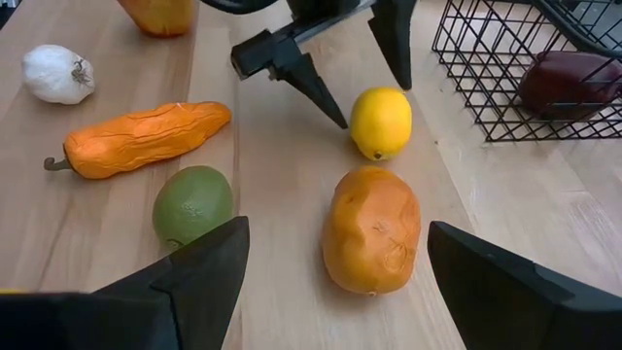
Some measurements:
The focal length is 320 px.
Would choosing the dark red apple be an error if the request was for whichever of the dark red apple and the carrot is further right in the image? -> no
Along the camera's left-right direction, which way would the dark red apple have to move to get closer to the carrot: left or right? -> left
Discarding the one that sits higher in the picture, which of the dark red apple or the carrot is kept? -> the carrot
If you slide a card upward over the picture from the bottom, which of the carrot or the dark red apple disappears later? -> the dark red apple
